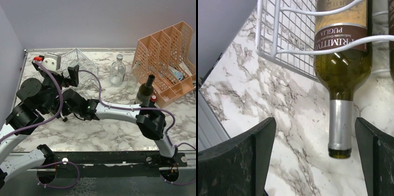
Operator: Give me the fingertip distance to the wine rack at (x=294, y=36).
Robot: 19 centimetres
